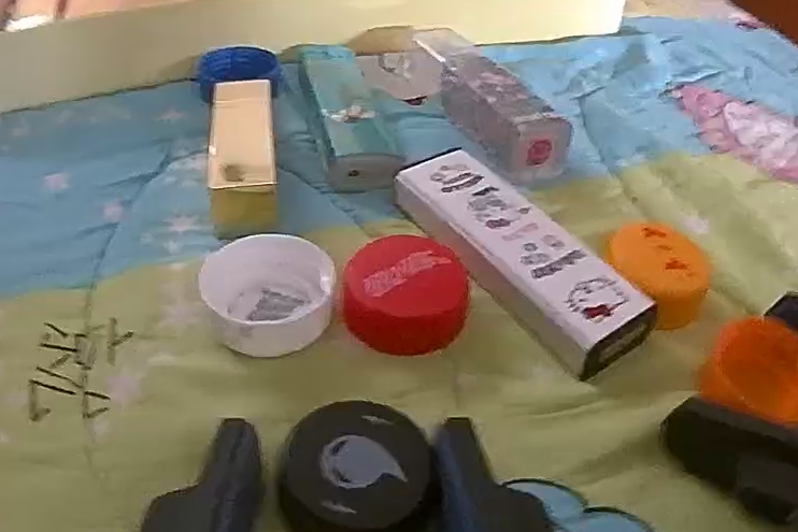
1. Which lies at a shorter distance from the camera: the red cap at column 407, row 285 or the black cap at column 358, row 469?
The closer one is the black cap.
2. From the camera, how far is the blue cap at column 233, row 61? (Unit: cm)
The depth is 24 centimeters.
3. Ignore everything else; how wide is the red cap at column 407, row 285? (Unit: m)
Roughly 0.03 meters.
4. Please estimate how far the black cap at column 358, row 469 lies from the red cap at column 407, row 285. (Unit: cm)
The distance is about 5 centimeters.
